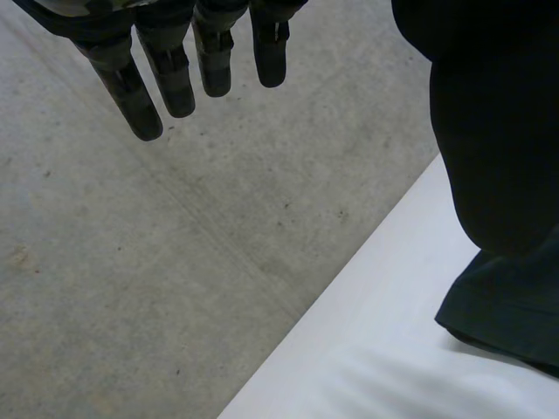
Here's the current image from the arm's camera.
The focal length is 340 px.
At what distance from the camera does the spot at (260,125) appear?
27.3 in
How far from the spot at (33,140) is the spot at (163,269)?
12.1 in
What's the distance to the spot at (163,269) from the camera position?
23.3 in
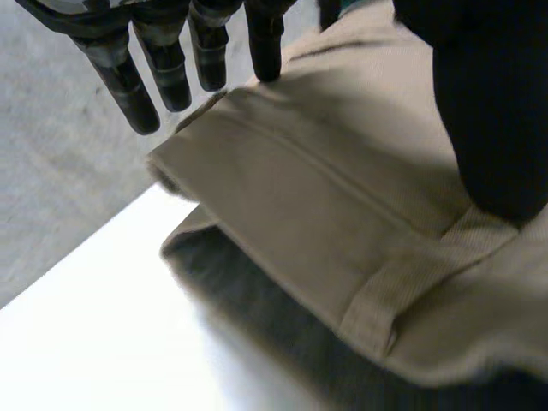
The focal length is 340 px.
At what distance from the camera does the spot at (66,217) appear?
20.0 in
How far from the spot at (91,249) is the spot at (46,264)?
4.0 in
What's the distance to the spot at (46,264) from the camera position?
19.5 in
